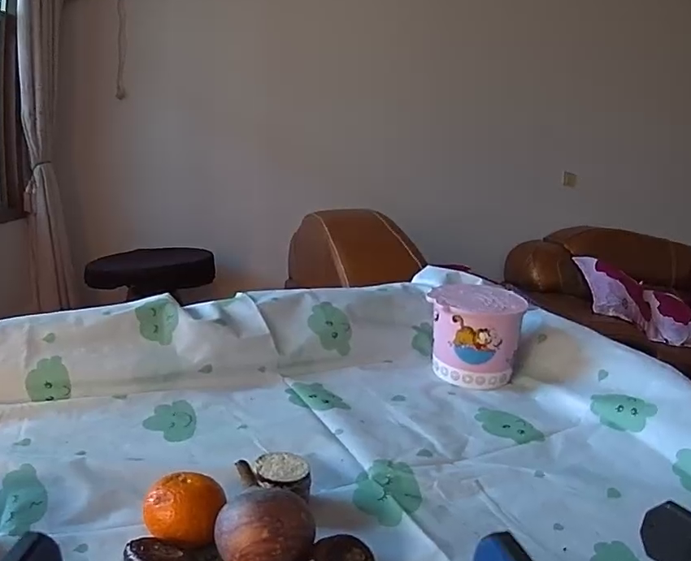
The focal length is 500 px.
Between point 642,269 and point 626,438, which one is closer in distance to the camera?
point 626,438

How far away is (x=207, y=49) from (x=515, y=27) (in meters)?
1.71

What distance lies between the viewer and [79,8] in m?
2.17

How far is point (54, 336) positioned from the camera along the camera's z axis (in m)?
0.41

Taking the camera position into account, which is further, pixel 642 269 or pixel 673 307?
pixel 642 269

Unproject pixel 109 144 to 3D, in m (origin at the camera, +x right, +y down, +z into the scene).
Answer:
(-1.189, -0.771, 2.350)

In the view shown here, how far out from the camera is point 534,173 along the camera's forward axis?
2.71 meters

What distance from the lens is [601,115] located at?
2697 millimetres

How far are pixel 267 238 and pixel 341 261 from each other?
120.8 cm

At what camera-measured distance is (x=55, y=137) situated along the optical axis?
217.1cm

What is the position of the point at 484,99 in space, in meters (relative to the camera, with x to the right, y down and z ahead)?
(0.793, -1.037, 2.593)

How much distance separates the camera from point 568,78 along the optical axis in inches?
103.42

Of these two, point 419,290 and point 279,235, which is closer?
point 419,290

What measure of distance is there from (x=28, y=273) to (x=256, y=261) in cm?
117.2

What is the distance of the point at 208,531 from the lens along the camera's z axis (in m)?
0.22

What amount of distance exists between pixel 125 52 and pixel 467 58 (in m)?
1.80

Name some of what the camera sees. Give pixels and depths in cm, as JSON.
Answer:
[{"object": "pink cartoon tub", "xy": [477, 334], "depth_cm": 45.7}, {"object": "big brown round fruit", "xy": [264, 530], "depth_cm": 19.9}, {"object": "mandarin", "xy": [184, 506], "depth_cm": 22.1}]

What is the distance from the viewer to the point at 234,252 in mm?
2561
